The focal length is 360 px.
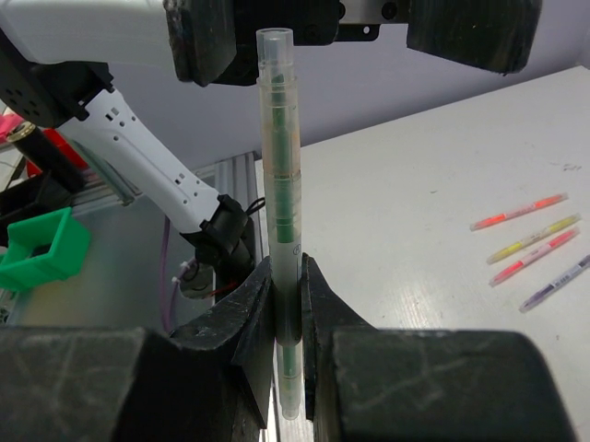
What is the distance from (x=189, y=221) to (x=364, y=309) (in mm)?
272

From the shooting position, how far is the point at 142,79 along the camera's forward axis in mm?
659

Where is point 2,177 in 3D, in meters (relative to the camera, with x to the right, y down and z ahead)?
(-0.840, -0.117, 1.003)

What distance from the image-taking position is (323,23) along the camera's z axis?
14.1cm

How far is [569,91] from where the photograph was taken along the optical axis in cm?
68.8

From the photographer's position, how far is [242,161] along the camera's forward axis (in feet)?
2.613

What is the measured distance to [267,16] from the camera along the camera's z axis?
5.61 inches

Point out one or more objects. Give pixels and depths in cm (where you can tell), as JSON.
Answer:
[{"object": "table", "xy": [415, 184], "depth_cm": 63.7}, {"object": "green-clear pen", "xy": [278, 203]}]

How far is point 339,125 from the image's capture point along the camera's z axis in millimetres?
793

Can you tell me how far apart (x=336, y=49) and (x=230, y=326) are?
68.5 centimetres

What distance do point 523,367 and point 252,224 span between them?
0.644m

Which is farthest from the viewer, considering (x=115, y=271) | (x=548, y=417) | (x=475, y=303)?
(x=115, y=271)

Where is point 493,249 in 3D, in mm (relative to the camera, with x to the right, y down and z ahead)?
(279, 44, 524)

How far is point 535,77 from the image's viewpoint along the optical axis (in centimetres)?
76.6

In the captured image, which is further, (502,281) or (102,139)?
(502,281)

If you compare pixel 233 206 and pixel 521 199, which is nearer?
pixel 233 206

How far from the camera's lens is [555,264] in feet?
1.599

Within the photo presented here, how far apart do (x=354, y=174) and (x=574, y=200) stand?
0.351 meters
